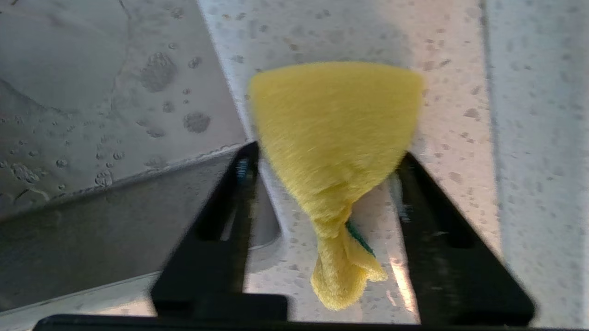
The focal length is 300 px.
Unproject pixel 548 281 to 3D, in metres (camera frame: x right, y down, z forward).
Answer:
(0.103, 0.047, 0.119)

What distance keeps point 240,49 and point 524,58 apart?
10.0 centimetres

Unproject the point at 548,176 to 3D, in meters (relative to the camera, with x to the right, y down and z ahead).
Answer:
(0.088, 0.004, 0.101)

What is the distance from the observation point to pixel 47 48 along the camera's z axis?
32.8 centimetres

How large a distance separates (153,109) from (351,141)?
0.310 metres

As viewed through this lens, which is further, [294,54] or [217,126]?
[217,126]

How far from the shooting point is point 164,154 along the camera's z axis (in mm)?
353

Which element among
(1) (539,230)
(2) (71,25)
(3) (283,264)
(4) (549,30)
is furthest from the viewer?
(2) (71,25)

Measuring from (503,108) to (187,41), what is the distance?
1.013ft

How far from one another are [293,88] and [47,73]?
37.1 cm

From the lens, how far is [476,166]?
0.130m

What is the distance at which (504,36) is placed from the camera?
103 millimetres

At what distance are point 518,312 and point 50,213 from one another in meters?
0.465

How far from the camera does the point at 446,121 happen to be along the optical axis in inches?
4.84

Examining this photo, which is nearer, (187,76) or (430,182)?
(430,182)

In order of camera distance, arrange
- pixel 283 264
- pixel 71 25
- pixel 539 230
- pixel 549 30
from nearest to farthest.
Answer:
pixel 549 30, pixel 539 230, pixel 283 264, pixel 71 25

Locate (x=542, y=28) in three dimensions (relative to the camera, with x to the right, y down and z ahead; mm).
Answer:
(75, -41, 88)

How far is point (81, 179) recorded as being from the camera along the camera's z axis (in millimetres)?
363

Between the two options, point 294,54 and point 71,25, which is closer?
point 294,54

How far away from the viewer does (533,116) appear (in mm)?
100

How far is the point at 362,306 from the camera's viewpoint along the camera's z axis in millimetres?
155

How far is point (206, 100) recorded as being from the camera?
1.111ft

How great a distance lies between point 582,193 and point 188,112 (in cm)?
33.7
